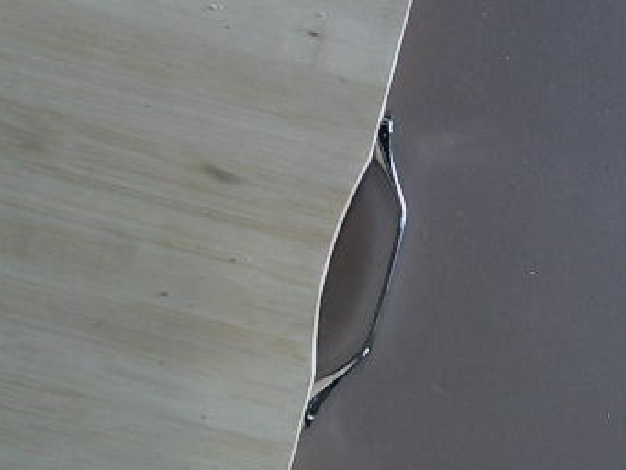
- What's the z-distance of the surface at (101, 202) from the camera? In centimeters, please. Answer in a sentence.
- The estimated depth of the surface at (101, 202) from the camera is 30.3 centimetres.
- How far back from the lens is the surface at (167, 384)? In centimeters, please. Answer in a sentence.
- The camera is separated from the surface at (167, 384) by 31.1 centimetres.
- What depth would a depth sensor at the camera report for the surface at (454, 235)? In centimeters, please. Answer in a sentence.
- From the viewpoint of this photo, the surface at (454, 235) is 31.3 centimetres away.
